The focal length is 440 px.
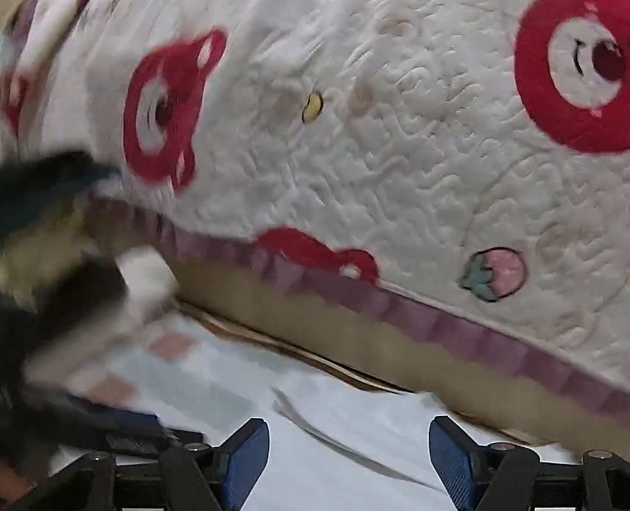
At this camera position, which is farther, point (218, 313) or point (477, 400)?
point (218, 313)

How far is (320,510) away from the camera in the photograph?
1.189 ft

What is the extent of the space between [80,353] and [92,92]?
0.465 m

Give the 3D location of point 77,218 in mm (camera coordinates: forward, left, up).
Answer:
(471, 276, 52)

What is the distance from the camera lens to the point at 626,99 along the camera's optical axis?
0.369 metres

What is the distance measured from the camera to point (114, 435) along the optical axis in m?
0.220

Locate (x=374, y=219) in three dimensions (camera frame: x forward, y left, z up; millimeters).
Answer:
(521, -69, 42)

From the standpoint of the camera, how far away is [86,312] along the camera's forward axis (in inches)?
20.05

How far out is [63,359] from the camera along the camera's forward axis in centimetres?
47.8

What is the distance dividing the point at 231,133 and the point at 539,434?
0.561 metres

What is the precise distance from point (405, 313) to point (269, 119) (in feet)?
0.971

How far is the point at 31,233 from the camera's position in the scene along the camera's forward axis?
1.300 feet

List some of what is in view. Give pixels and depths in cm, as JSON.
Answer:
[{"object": "white garment", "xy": [330, 487], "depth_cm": 38.6}]

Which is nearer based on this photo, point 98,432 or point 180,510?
point 180,510

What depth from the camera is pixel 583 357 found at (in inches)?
17.16

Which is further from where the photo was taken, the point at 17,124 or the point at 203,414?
the point at 17,124

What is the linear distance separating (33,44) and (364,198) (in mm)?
747

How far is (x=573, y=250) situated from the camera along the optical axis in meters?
0.422
